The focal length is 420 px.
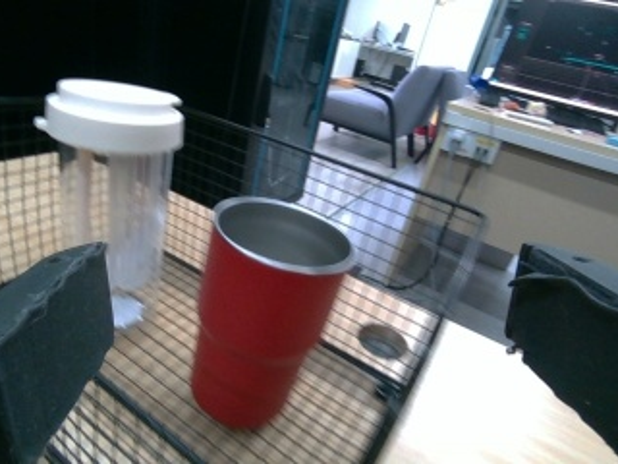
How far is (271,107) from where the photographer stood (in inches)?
65.78

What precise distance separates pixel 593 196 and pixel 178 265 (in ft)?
4.487

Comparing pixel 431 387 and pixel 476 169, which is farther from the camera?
pixel 476 169

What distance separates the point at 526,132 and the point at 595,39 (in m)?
0.555

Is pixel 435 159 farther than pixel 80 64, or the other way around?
pixel 435 159

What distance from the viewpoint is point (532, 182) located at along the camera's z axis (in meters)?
1.411

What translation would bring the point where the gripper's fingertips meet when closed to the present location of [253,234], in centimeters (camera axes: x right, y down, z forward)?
(-3.7, -0.4, 17.3)

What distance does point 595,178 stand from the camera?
1335 millimetres

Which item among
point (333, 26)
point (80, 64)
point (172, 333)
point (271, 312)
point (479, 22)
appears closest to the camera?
point (271, 312)

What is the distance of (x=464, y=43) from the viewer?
15.350ft

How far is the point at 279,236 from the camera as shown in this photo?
28.9cm

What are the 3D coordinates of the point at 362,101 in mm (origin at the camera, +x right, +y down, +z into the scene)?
(414, -1042, 3400)

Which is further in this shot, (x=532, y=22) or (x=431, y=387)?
(x=532, y=22)

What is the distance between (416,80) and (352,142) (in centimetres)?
71.4

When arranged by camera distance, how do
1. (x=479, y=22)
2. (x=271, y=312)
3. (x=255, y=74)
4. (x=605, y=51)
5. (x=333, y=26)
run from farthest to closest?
1. (x=479, y=22)
2. (x=333, y=26)
3. (x=605, y=51)
4. (x=255, y=74)
5. (x=271, y=312)

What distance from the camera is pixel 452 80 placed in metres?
3.465

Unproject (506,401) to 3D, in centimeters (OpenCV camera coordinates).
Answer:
(16.7, 14.3, 37.0)

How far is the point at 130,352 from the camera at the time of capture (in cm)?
31.3

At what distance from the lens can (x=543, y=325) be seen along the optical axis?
0.263 ft

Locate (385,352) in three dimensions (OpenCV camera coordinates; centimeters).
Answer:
(6.8, 10.9, 38.7)

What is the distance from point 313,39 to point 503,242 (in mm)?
1087

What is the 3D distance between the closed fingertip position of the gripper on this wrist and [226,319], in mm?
128

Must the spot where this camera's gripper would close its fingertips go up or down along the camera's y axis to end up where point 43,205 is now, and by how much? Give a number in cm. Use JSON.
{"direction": "up", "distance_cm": 3.8}

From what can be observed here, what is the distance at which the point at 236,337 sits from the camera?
8.97 inches

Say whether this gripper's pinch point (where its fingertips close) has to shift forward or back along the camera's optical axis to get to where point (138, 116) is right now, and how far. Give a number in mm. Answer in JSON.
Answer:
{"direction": "forward", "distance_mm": 136}

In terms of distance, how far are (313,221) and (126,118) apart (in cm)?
13.3

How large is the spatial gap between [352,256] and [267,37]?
1.295 meters
